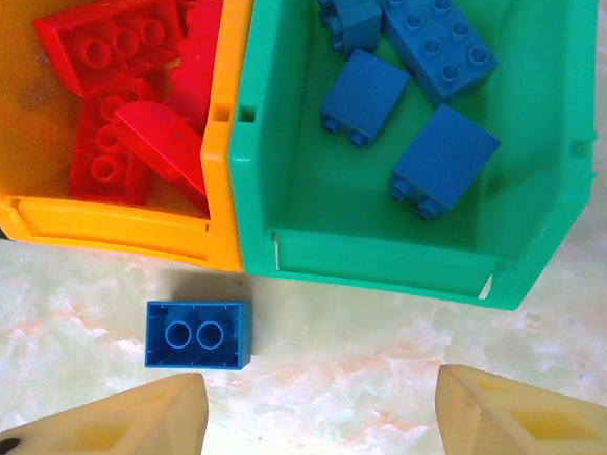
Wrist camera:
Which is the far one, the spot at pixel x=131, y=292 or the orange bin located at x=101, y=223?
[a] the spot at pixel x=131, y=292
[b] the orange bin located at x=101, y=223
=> a
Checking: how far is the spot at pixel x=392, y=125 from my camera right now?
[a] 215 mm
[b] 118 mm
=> a
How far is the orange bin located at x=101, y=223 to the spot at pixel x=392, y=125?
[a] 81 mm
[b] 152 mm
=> b
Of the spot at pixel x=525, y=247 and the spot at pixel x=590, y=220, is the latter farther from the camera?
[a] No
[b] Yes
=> b
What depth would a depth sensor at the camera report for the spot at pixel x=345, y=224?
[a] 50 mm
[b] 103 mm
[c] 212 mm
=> c
